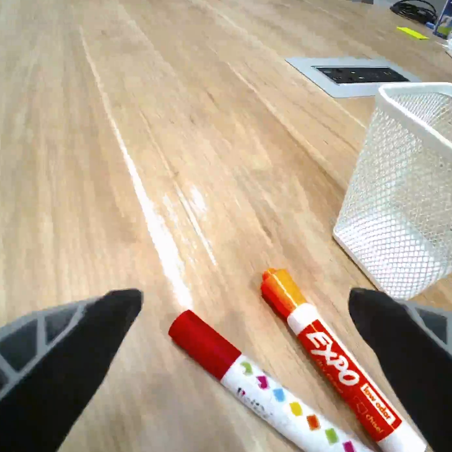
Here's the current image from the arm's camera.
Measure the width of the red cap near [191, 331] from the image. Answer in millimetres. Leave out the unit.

17

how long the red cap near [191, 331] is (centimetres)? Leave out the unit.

3.5

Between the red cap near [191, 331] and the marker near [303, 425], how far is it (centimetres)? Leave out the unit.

6.6

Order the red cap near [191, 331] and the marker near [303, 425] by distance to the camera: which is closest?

marker

